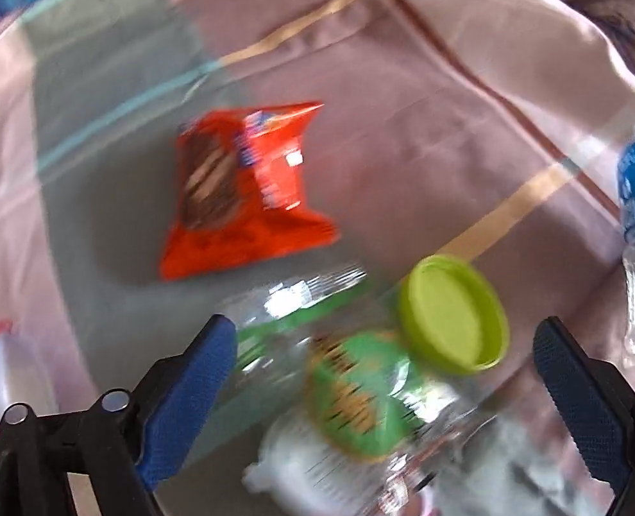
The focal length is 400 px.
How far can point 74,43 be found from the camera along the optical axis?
283 millimetres

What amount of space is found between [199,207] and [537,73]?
0.818 feet

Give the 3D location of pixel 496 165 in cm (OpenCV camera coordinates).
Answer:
(10.6, -5.5, 21.4)

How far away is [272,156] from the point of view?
0.186 meters

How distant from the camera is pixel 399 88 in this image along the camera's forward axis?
0.240 m

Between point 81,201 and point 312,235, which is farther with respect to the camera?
point 81,201

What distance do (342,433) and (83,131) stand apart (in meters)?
0.252

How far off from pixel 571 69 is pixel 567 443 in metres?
0.255

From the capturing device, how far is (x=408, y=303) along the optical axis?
0.497ft

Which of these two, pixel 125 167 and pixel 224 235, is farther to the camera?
pixel 125 167

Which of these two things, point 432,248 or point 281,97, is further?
point 281,97

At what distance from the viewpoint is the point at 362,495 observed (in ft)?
0.390

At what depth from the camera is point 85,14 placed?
0.911ft

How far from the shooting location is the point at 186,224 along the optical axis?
0.175 m

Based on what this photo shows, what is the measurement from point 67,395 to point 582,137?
353mm

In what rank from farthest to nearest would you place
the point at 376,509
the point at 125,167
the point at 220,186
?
the point at 125,167 → the point at 220,186 → the point at 376,509

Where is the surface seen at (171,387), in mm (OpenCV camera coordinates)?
(-34, 30, 83)

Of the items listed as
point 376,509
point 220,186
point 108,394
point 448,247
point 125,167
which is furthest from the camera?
point 125,167

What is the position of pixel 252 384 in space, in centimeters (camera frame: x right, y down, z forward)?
(-3.0, 5.7, 17.1)

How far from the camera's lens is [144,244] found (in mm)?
200

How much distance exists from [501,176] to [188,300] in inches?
7.34

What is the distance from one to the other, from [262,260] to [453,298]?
0.093 metres

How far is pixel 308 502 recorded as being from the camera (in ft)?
0.383
